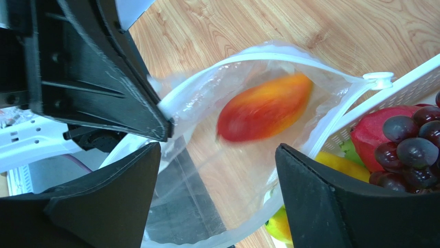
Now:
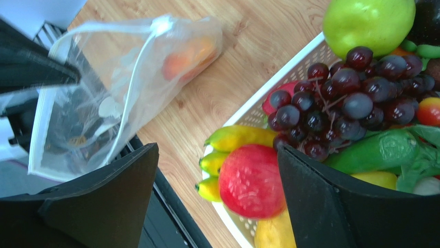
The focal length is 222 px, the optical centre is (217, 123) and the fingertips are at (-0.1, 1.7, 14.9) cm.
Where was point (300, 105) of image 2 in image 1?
[438, 139]
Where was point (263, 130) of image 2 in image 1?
[343, 159]
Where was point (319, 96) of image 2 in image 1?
out of view
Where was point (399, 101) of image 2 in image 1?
out of view
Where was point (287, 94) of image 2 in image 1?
[413, 122]
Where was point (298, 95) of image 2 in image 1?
[431, 127]
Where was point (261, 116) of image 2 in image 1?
[338, 143]
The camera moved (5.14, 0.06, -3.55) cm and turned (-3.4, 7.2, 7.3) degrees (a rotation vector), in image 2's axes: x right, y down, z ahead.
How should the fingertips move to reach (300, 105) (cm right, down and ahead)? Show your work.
Match in image 1: (438, 139)
Lens distortion: small
Corrected for the turn = (438, 139) rotated by (3.4, -7.2, -7.3) degrees = (388, 101)
Parallax in x = 388 - 300 = 88 px
Pixels from centre = 388 - 217 = 171 px
Depth = (focal length * move right - pixels from centre * move ahead) / parallax = (222 * 5.14 - 171 * (-3.55)) / 88 = (1141.08 - (-607.05)) / 88 = 1748.13 / 88 = 19.9 cm
Right of the camera = (x - centre x) * depth / focal length = (300 - 217) * 19.9 / 222 = 7.4 cm
Down from the camera = (y - centre y) * depth / focal length = (105 - 123) * 19.9 / 222 = -1.6 cm
Offset = (right, down, depth) - fingertips = (7.4, -1.6, 19.9) - (-0.1, 1.7, 14.9) = (7.5, -3.3, 5.0) cm
Between the fingers? no
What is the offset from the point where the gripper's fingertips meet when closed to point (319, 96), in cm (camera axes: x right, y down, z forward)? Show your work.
Match in image 1: out of view, so can't triangulate
Depth: about 20.5 cm
Right of the camera = (x - centre x) * depth / focal length = (319 - 217) * 20.5 / 222 = 9.4 cm
Down from the camera = (y - centre y) * depth / focal length = (96 - 123) * 20.5 / 222 = -2.5 cm
Offset = (right, down, depth) - fingertips = (9.4, -2.5, 20.5) - (-0.1, 1.7, 14.9) = (9.5, -4.2, 5.6) cm
Between the fingers? no
